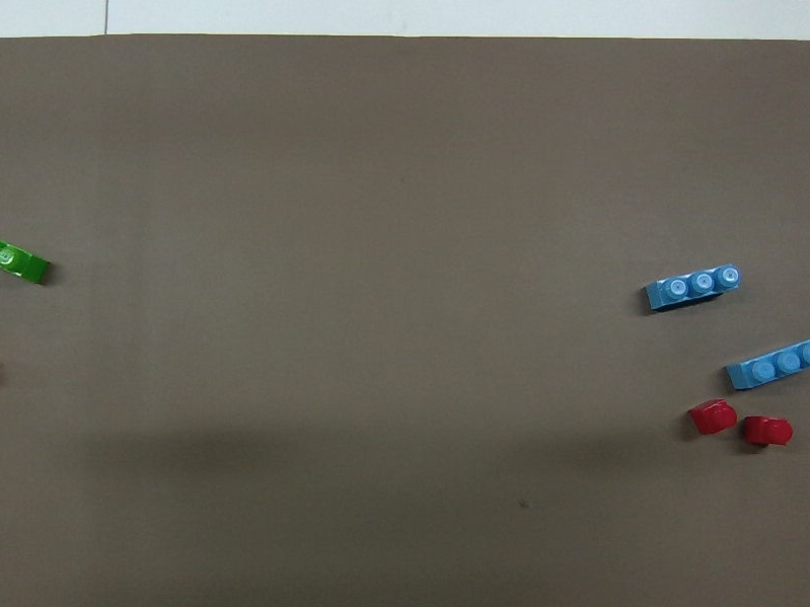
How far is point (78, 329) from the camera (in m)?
0.853
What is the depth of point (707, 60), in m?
0.895
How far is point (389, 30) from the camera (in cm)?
90.6
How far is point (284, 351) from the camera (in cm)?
85.3
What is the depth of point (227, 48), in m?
0.892
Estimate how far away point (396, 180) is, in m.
0.883
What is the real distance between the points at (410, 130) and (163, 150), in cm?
31.5
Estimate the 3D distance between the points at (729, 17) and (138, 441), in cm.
92.7
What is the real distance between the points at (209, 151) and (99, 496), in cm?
44.5
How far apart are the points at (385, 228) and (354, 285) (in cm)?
8.3
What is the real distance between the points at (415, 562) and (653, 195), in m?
0.544
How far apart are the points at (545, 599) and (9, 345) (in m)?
0.717
